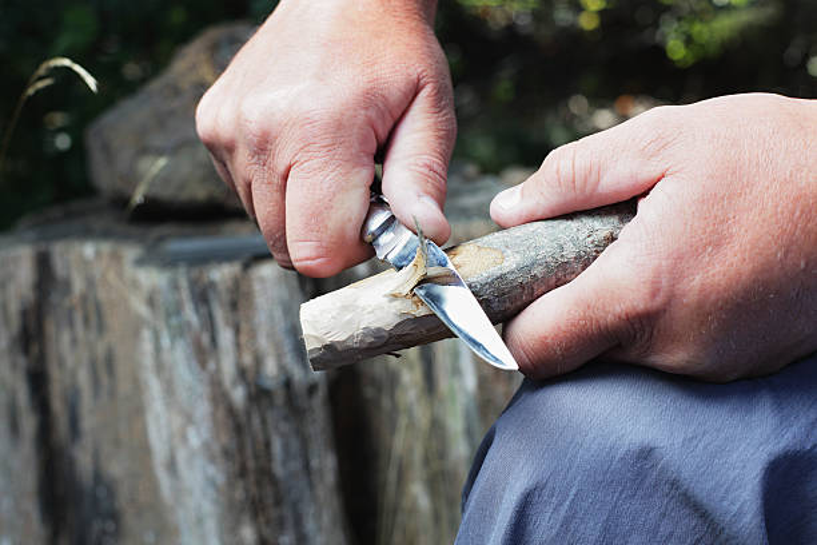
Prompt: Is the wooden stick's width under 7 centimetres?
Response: Yes

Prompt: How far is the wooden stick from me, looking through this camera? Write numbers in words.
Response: Forty-six centimetres

